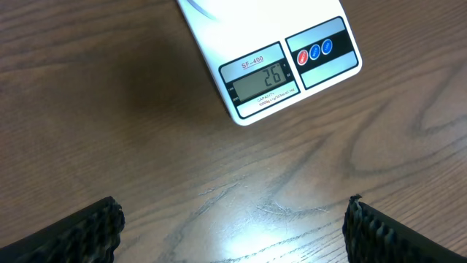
> What is the remaining forward travel for the fingers to reach the scale at x=278, y=44?
Looks like 176 millimetres.
> Along the approach direction, how far must the gripper still advance to reach the display at x=266, y=79?
Still 160 millimetres.
> Tell me which way, left or right, the TCP should go for the display at x=266, y=79.
I'm going with right.
> left/right + up/down from the gripper's centerline to the scale at x=278, y=44
Shift it 43 millimetres right and 46 millimetres up.
